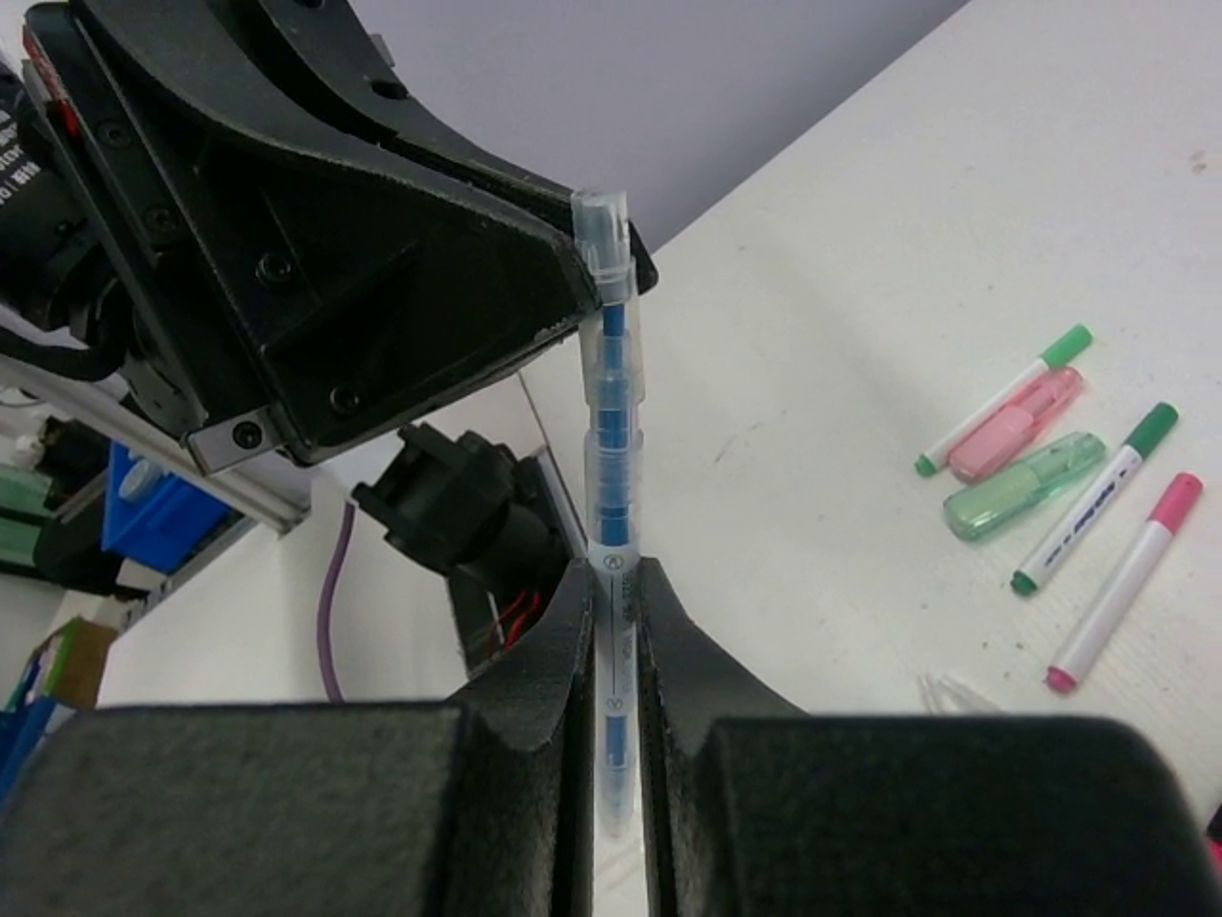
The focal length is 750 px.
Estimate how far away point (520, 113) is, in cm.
63.7
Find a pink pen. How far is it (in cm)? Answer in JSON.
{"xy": [1028, 411], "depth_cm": 41.7}
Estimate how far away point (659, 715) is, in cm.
8.0
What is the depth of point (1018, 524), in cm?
39.6
